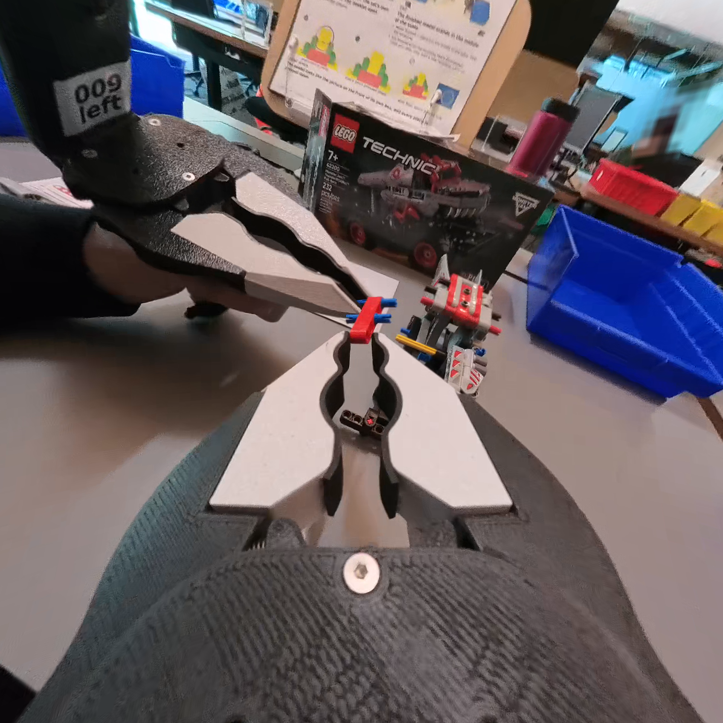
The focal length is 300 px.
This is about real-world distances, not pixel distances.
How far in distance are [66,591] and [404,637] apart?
16.3cm

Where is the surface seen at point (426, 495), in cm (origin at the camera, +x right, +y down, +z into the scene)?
(1.4, 2.9, 6.6)

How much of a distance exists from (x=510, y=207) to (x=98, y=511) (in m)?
0.432

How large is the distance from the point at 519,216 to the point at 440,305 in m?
0.235

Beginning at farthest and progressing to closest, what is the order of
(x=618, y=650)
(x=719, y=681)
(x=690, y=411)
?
1. (x=690, y=411)
2. (x=719, y=681)
3. (x=618, y=650)

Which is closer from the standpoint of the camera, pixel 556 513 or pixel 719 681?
pixel 556 513

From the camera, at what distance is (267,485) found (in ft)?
0.220

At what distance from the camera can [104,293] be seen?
19.4 cm

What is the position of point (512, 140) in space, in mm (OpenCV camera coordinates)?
(716, -1048, 1437)

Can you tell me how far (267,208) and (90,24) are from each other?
0.280 feet

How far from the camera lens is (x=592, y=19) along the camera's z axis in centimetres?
106.6

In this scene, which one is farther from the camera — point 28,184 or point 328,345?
point 28,184

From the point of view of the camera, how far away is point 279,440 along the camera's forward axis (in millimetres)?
78

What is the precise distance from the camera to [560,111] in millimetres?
444

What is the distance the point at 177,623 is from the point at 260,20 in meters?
2.666

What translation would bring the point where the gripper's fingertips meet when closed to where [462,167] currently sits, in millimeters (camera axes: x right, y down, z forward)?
(111, -198, 181)

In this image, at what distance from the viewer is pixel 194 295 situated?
0.184 metres

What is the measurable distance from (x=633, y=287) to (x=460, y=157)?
437 millimetres

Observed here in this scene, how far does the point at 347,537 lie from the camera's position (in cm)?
16.9

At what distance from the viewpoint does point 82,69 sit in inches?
4.94

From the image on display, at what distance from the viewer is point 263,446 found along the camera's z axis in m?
0.076

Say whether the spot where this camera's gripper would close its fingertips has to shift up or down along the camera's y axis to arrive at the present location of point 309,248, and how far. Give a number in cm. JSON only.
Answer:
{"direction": "up", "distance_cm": 4.7}

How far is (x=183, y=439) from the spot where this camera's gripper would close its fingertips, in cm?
12.6

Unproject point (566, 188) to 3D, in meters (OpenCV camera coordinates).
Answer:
(0.967, -0.819, 1.433)

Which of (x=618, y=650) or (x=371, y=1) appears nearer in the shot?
(x=618, y=650)

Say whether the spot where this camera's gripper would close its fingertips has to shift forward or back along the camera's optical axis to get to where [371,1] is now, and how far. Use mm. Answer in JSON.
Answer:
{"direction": "forward", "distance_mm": 262}

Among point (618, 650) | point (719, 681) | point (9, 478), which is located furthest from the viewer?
point (719, 681)
